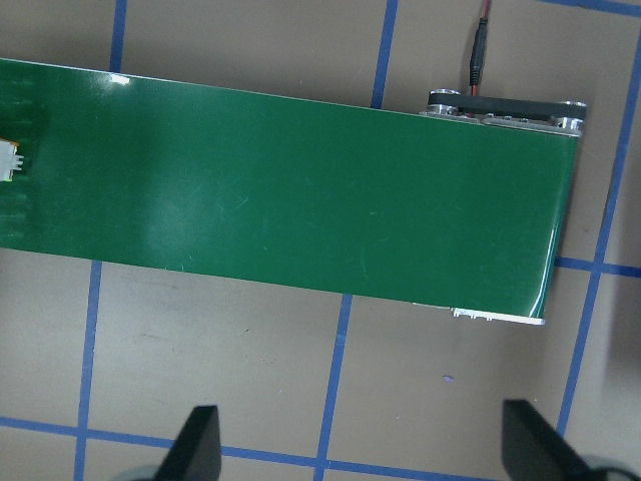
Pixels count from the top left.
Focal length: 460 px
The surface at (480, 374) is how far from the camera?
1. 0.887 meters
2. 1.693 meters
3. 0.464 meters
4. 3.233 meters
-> 3. 0.464 meters
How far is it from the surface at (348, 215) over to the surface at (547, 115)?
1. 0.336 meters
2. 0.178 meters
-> 2. 0.178 meters
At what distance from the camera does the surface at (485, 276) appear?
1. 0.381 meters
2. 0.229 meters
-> 1. 0.381 meters
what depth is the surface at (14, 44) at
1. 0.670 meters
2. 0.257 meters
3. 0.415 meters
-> 3. 0.415 meters
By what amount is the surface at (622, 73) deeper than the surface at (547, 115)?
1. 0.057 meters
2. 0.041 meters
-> 1. 0.057 meters
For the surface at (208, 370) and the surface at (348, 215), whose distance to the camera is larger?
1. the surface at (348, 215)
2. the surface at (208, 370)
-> 2. the surface at (208, 370)
